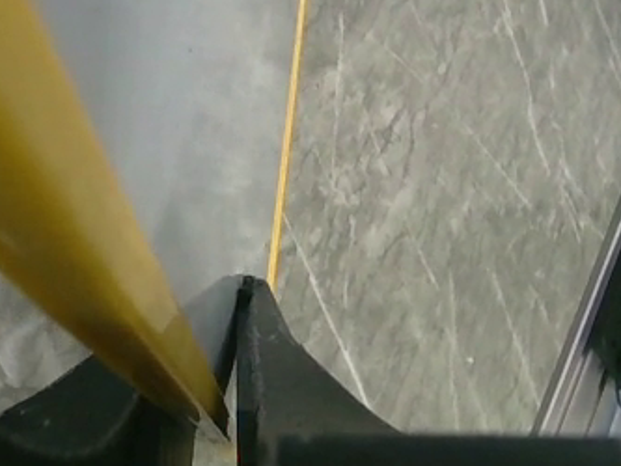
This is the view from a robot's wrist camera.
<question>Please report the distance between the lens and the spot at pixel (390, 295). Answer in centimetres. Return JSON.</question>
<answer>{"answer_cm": 38.9}</answer>
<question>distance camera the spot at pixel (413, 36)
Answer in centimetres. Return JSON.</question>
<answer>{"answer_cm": 41.4}</answer>
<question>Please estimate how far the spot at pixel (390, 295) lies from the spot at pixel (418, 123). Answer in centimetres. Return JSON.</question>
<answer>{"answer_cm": 9.8}</answer>
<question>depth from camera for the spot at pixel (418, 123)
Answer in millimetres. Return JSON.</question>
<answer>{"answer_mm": 413}</answer>
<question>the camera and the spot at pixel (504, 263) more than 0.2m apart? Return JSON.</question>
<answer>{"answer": true}</answer>
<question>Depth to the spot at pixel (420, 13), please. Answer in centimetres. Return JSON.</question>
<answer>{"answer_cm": 42.0}</answer>
